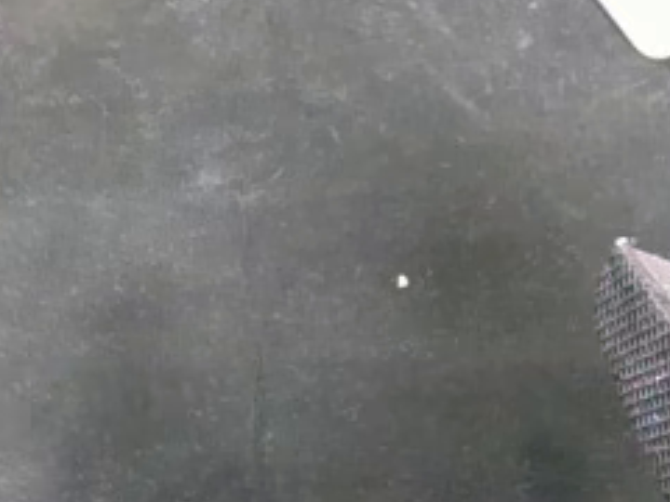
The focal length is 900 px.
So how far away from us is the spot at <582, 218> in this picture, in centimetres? 23.5 cm.
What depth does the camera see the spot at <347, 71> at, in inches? 9.7 in.
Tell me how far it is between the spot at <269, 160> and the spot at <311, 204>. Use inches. 0.6 in.
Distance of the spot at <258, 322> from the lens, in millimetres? 211 mm.
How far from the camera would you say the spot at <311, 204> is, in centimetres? 22.7 cm.
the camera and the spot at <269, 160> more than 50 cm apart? No.
